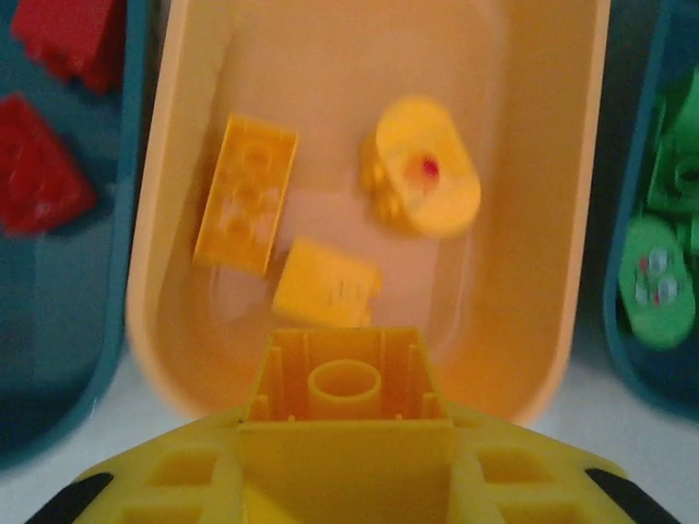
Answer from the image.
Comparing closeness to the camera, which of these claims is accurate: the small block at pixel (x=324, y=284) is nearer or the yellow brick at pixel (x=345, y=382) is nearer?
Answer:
The yellow brick is nearer
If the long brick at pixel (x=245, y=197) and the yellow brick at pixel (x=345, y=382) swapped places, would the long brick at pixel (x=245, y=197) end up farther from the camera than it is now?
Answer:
No
